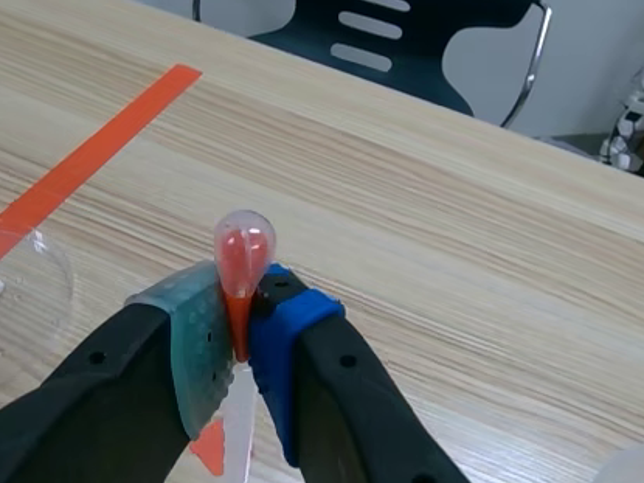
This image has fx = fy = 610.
Please estimate how far point column 92, row 356 lies from point column 514, row 385.
a. 17.7 inches
b. 5.0 inches
c. 33.4 inches
d. 9.4 inches
d
I'm checking: point column 514, row 385 further than 30 inches from the camera?
a. Yes
b. No
b
What's the camera's distance to point column 562, row 137?
a. 41.4 inches
b. 66.9 inches
b
Work out whether point column 543, row 336 or point column 92, row 356 is the more distant one.
a. point column 543, row 336
b. point column 92, row 356
a
Pick the farther one: point column 560, row 314 or point column 525, row 187.
a. point column 525, row 187
b. point column 560, row 314
a
Tell me how far into the scene point column 592, row 222 sits, measured from the camera.
a. 7.2 inches
b. 14.8 inches
b
how far apart point column 560, row 314 and point column 592, row 222
a. 7.4 inches
b. 3.4 inches
c. 34.0 inches
d. 15.8 inches
b
